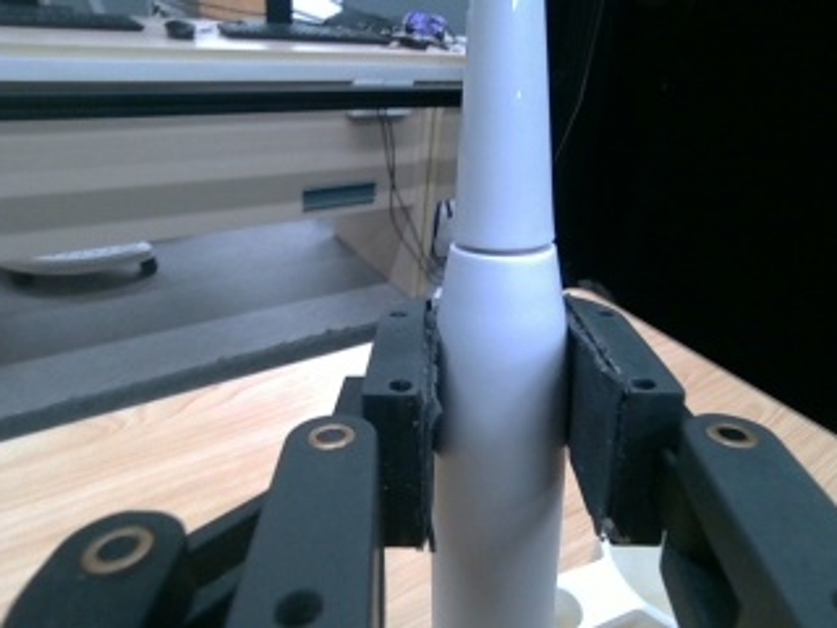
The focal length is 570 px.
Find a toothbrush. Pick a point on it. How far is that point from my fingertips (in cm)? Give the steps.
Where the fingertips would meet: at (485, 352), depth: about 11.4 cm
Toothbrush: at (498, 433), depth: about 9.2 cm
Forward = object depth - fingertip depth = 9.2 - 11.4 = -2.2 cm
Right of the fingertips: about 0.0 cm
Down from the fingertips: about 1.2 cm
Straight-line distance = sqrt(forward^2 + right^2 + down^2) = sqrt((-2.2)^2 + 0.0^2 + 1.2^2) = 2.5 cm
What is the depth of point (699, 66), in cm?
96.5
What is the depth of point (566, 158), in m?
1.321
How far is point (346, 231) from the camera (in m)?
2.064
